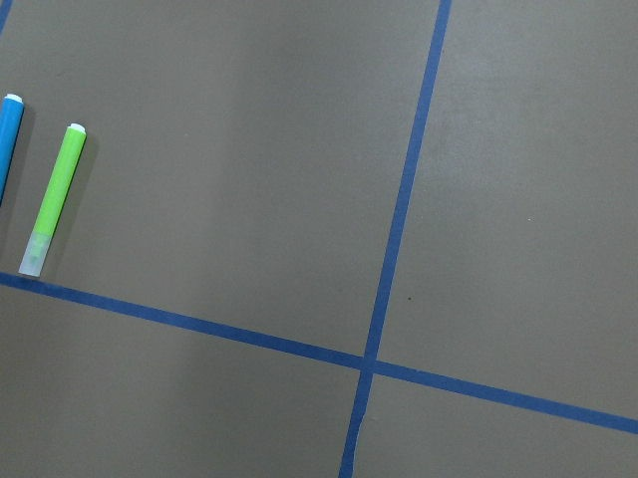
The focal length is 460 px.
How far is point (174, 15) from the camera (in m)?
0.419
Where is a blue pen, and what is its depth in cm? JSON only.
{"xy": [12, 104], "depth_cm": 39.8}
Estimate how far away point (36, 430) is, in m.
0.363
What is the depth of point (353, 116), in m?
0.394
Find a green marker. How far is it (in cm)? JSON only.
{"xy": [41, 238], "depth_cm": 38.0}
